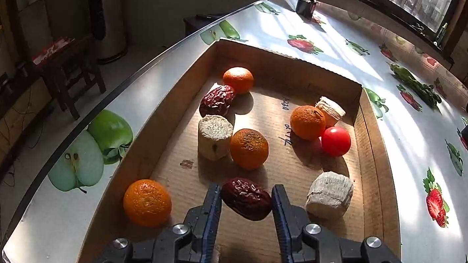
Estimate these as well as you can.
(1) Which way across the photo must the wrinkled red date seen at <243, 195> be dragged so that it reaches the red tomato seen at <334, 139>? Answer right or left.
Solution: Right.
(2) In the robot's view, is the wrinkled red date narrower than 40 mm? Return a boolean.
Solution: True
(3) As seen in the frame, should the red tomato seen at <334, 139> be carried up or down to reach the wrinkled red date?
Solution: Down.
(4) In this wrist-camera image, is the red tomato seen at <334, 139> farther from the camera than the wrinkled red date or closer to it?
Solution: Farther.
